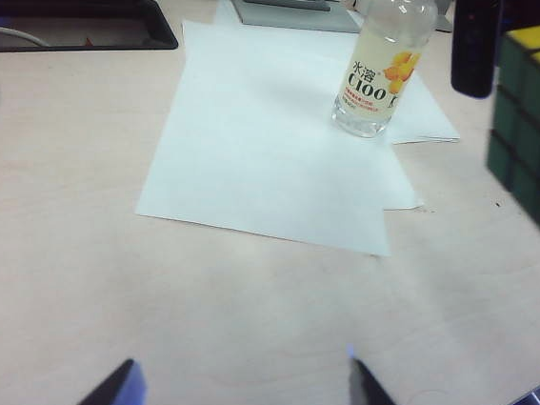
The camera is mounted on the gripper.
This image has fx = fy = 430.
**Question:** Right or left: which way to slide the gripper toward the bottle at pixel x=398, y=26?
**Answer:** Right

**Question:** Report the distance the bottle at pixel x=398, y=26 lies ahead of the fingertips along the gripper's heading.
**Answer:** 14 in

